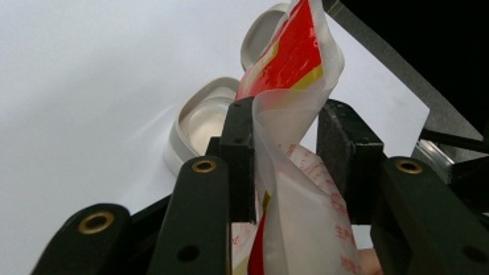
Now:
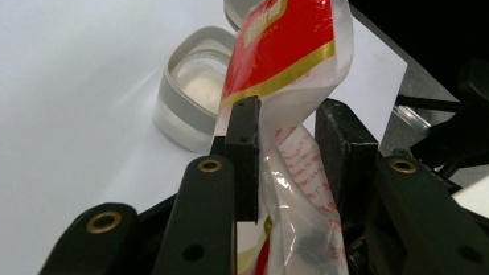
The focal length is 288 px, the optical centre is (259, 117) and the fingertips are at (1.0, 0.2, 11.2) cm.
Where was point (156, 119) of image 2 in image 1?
[166, 156]
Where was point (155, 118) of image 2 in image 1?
[165, 155]
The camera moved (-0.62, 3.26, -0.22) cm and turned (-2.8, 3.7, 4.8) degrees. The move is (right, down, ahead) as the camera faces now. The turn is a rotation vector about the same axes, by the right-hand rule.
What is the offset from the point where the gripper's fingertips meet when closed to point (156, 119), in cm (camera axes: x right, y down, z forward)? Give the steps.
In image 1: (166, 156)
Lens distortion: small
With the camera's turn undone = (166, 156) rotated by (2.8, -3.7, -4.8) degrees = (149, 151)
Shift in y = 151 - 119 = 32 px
Pixels from centre = 151 - 117 = 34 px
Depth = (focal length * move down - pixels from centre * move ahead) / shift = (288 * 3.26 - 34 * (-0.22)) / 32 = (938.88 - (-7.48)) / 32 = 946.36 / 32 = 29.6 cm
Right of the camera = (x - centre x) * depth / focal length = (156 - 259) * 29.6 / 288 = -10.6 cm
Down from the camera = (y - centre y) * depth / focal length = (119 - 117) * 29.6 / 288 = 0.2 cm
From the fingertips = (right, down, depth) - fingertips = (-10.6, 0.2, 29.6) - (1.0, 0.2, 11.2) = (-11.6, 0.0, 18.4) cm
Would closing now pinch that exact spot? no
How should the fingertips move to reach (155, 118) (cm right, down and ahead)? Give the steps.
In image 1: (165, 155)
Lens distortion: small
With the camera's turn undone = (165, 155) rotated by (2.8, -3.7, -4.8) degrees = (148, 150)
Shift in y = 150 - 118 = 32 px
Pixels from centre = 150 - 117 = 33 px
Depth = (focal length * move down - pixels from centre * move ahead) / shift = (288 * 3.26 - 33 * (-0.22)) / 32 = (938.88 - (-7.26)) / 32 = 946.14 / 32 = 29.6 cm
Right of the camera = (x - centre x) * depth / focal length = (155 - 259) * 29.6 / 288 = -10.7 cm
Down from the camera = (y - centre y) * depth / focal length = (118 - 117) * 29.6 / 288 = 0.1 cm
From the fingertips = (right, down, depth) - fingertips = (-10.7, 0.1, 29.6) - (1.0, 0.2, 11.2) = (-11.7, -0.1, 18.4) cm
Would closing now pinch that exact spot? no
